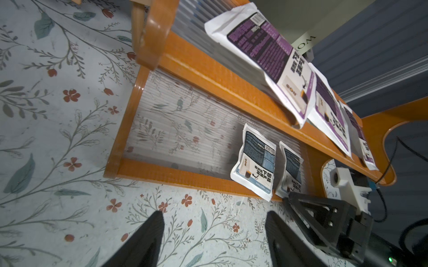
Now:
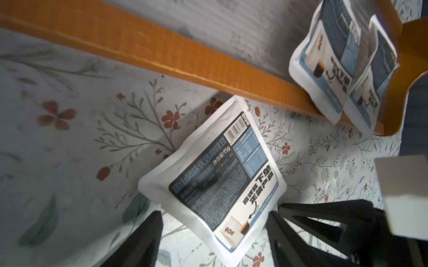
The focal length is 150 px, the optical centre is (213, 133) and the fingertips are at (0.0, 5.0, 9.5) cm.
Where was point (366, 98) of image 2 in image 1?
[291, 186]
